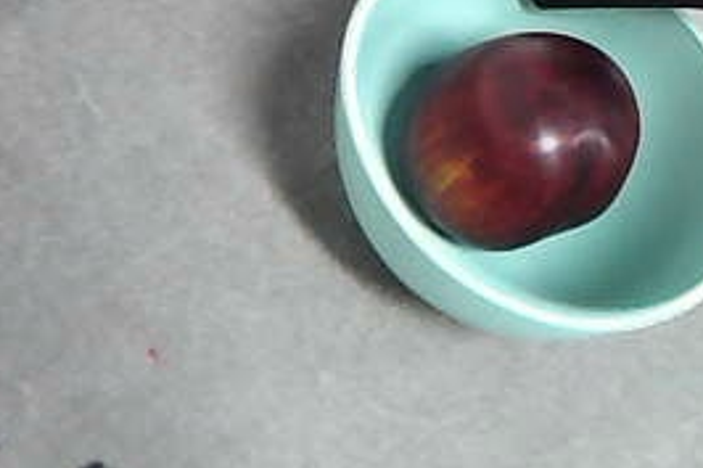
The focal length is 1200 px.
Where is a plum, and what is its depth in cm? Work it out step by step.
Pixel: (519, 141)
Edge pixels: (411, 177), (632, 97)
Span in the image = √((632 - 411)² + (177 - 97)²) = 235 px
Physical span ≈ 6.5 cm
Depth = focal length · physical span / span in the image = 1200 · 6.5 / 235 = 33.2 cm
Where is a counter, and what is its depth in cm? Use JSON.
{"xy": [178, 440], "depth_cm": 29.7}
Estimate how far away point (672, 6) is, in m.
0.348
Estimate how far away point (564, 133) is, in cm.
31.5
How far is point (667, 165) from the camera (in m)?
0.360
